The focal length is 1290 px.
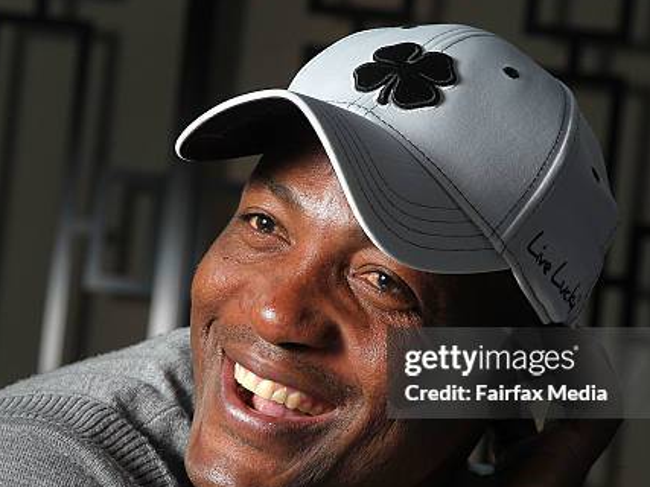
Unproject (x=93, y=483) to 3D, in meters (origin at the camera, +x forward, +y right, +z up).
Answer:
(0.97, -0.17, -0.18)

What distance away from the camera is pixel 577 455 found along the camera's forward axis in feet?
3.94

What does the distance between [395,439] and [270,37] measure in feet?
6.06

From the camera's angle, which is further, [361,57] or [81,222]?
[81,222]

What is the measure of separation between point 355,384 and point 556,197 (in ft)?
0.73

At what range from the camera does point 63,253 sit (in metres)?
2.64

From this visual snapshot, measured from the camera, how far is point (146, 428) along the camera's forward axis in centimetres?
106

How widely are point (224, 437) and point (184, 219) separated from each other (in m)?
1.70

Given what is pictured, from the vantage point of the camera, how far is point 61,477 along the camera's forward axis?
0.95 meters

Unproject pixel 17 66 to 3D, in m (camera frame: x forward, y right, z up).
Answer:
(2.71, -0.65, 0.37)

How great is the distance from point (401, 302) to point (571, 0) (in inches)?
75.8

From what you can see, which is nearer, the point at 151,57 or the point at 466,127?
the point at 466,127

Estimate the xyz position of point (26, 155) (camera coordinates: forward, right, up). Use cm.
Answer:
(270, -63, 18)

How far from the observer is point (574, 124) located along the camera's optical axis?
3.51 feet

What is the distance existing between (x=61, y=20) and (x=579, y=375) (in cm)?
180

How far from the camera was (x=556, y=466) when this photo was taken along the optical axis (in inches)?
46.6

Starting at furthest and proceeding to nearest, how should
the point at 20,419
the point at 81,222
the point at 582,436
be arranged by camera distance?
the point at 81,222, the point at 582,436, the point at 20,419

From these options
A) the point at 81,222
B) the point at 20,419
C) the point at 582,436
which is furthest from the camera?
the point at 81,222

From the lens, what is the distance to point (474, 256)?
3.24ft

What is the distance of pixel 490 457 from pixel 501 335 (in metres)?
0.31

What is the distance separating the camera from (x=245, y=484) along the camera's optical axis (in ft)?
3.15

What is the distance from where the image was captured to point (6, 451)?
0.96m
